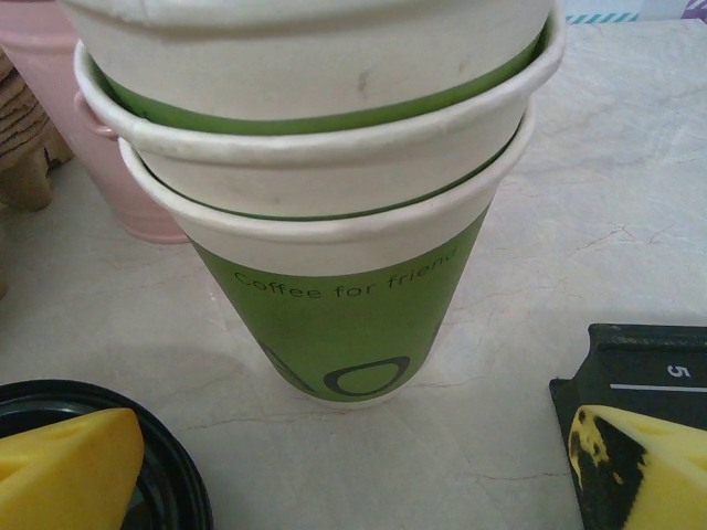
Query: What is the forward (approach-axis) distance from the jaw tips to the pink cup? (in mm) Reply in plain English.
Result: Estimated 95 mm.
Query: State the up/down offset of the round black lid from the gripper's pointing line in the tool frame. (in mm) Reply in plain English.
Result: Go 29 mm down.
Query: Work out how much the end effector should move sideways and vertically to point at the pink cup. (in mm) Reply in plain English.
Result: 106 mm left and 77 mm up in the end effector's frame.
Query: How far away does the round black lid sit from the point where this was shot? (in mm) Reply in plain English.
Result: Estimated at 110 mm.
